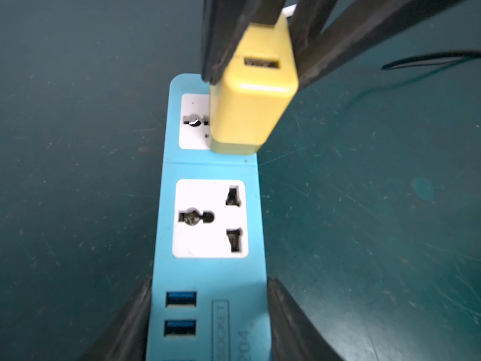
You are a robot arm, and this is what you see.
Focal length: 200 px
the yellow adapter seen at <250, 109> lateral position vs fingertips (inches):
0.6 right
wrist cam up-down from the tool axis to the light-blue power strip seen at <209, 274> (inches):
0.7 up
required vertical end effector shift to the yellow adapter seen at <250, 109>, wrist frame (inches):
3.0 up
the yellow adapter seen at <250, 109> forward distance from tips along the tool axis (inches):
0.5
